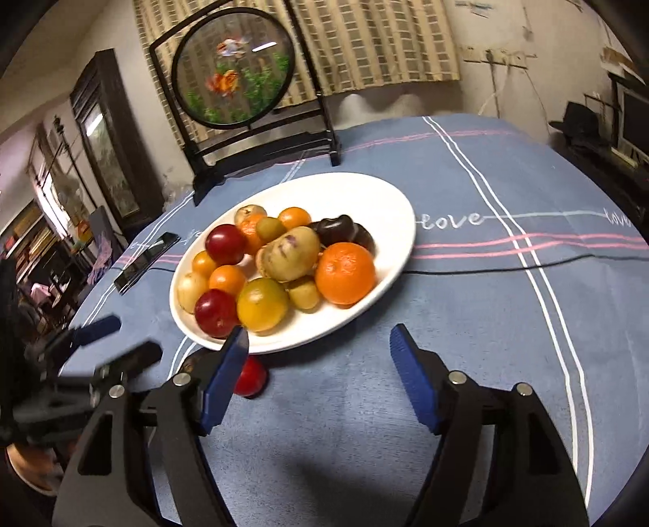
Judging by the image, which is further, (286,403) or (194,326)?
(194,326)

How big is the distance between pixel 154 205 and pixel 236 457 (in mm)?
1693

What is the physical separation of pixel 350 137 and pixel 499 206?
42.5 centimetres

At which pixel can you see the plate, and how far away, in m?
(390, 211), 0.235 m

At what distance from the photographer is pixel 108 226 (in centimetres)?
141.6

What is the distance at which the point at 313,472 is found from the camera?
0.341ft

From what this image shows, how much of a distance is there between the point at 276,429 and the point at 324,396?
3.8cm

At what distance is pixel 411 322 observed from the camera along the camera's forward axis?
0.528ft

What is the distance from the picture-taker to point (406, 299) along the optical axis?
0.580 feet

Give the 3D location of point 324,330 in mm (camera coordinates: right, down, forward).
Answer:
(2, 39, 143)

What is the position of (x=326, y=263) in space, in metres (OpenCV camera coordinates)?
(0.004, -0.001, 0.171)

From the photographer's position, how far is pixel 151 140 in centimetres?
120.0

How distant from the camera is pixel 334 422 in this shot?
0.412 ft

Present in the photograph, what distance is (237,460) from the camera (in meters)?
0.12

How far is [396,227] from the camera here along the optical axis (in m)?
0.21

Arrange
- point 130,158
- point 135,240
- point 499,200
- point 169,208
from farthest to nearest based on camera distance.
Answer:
point 130,158
point 169,208
point 135,240
point 499,200

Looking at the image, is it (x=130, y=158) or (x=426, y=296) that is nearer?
(x=426, y=296)

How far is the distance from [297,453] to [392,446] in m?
0.06
